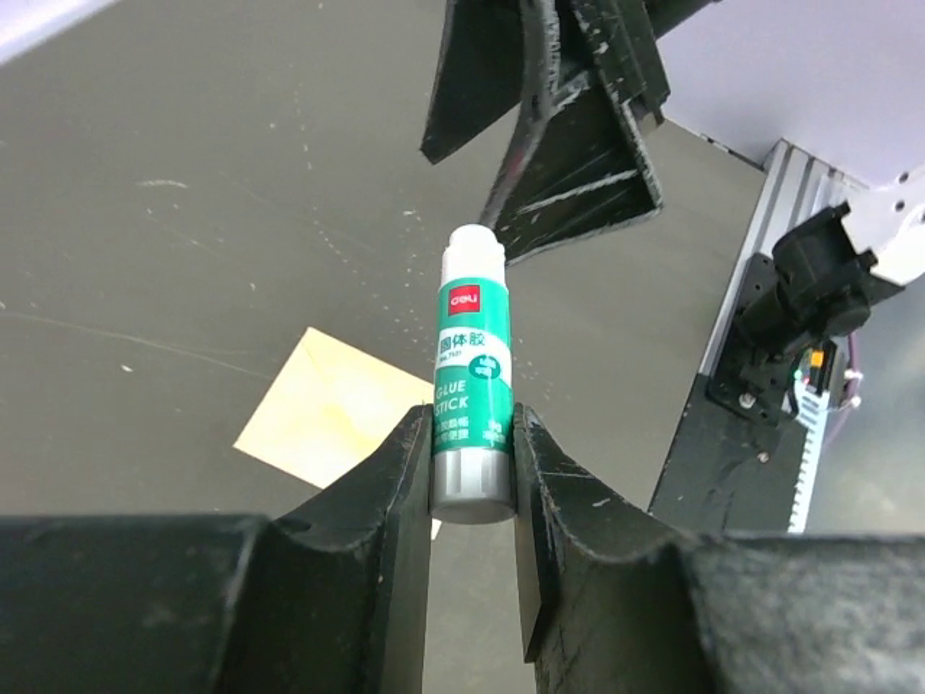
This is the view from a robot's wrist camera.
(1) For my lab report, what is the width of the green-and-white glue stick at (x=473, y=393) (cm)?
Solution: 1.9 centimetres
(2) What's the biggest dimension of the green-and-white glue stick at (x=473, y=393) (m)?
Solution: 0.082 metres
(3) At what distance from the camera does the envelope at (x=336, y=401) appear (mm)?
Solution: 441 millimetres
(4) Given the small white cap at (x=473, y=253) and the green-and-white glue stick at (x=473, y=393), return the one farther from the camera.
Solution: the small white cap
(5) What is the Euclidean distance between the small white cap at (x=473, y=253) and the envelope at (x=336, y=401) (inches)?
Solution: 12.3 inches
